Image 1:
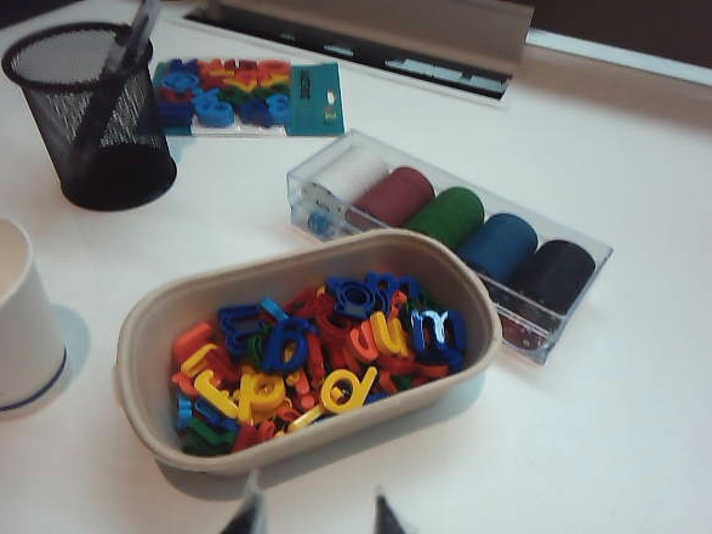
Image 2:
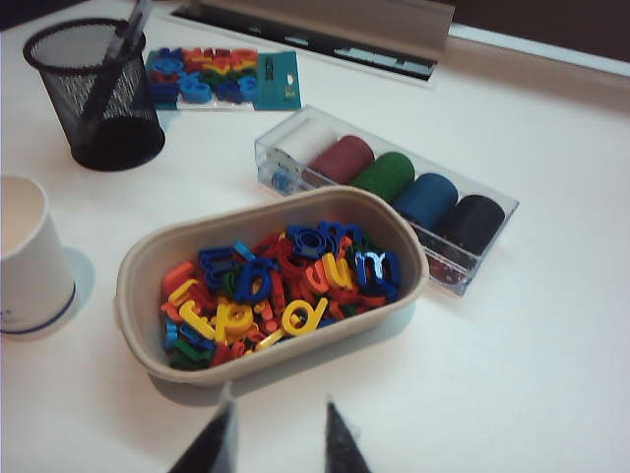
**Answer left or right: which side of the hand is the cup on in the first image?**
Left.

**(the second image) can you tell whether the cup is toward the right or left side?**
Left.

